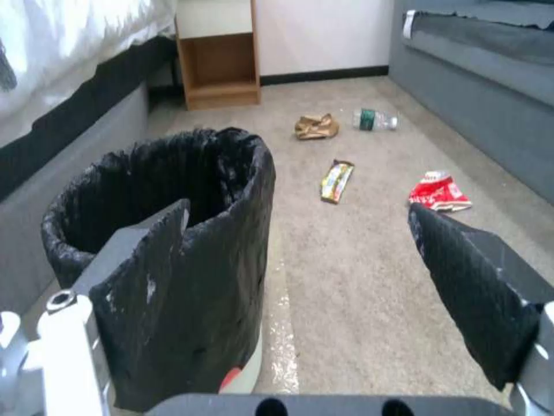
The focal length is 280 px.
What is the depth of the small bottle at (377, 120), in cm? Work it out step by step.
Actual size ≈ 17.7 cm
Edge pixels: (352, 118), (397, 123)
Apparent size = sqrt((397 - 352)^2 + (123 - 118)^2) = 45 px
Depth = focal length * actual size / apparent size = 280 * 17.7 / 45 = 110.1 cm
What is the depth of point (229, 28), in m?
1.355
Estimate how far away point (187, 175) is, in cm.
45.4
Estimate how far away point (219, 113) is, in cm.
143.2
